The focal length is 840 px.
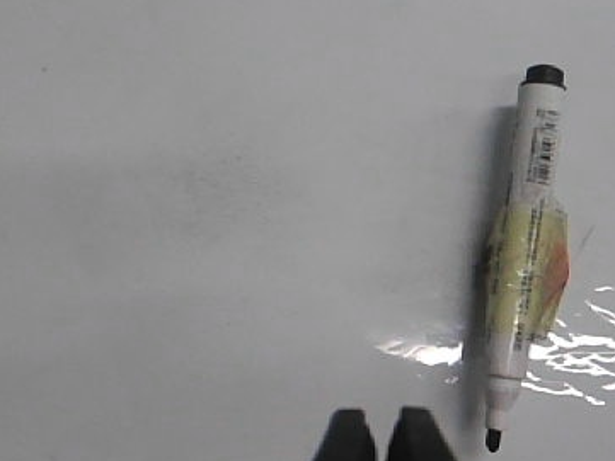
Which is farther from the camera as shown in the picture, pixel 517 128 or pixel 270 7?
pixel 270 7

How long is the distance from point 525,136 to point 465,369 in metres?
0.085

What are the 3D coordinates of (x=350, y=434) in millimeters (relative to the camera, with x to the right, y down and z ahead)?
(5, 25, 102)

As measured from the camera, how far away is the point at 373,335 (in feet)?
0.974

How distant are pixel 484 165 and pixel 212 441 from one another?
13.7 centimetres

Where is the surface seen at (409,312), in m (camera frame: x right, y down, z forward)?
(0.036, 0.029, 0.297)

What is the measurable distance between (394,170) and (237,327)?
78 mm

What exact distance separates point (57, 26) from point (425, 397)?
18.2cm

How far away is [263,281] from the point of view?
0.978ft

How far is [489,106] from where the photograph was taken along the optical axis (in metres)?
0.299

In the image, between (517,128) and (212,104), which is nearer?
(517,128)

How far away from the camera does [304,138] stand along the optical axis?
0.983 ft

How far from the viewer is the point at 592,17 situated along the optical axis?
29.7cm

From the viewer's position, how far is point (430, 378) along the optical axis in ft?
0.971

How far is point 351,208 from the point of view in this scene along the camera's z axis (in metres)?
0.299

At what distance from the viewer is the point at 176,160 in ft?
0.984

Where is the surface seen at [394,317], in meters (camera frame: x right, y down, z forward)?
(0.031, 0.031, 0.297)

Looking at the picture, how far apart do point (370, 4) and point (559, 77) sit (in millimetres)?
72

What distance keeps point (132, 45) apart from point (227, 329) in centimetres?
10.5

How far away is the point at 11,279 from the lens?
0.981ft
